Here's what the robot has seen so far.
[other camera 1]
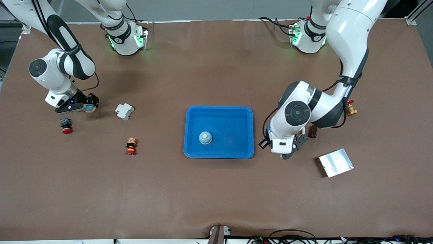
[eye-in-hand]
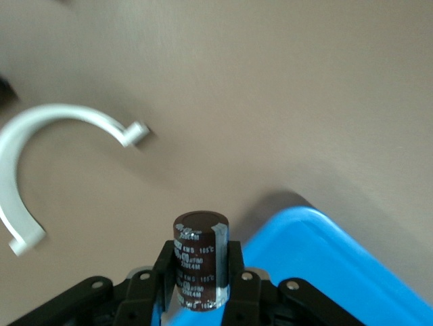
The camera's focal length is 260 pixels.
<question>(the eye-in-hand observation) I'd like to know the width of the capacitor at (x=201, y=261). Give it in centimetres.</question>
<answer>roughly 2.6 cm</answer>
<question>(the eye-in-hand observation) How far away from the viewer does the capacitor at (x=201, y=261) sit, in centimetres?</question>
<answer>roughly 13.0 cm</answer>
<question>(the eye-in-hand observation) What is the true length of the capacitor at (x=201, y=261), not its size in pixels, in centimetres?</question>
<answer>roughly 5.1 cm</answer>
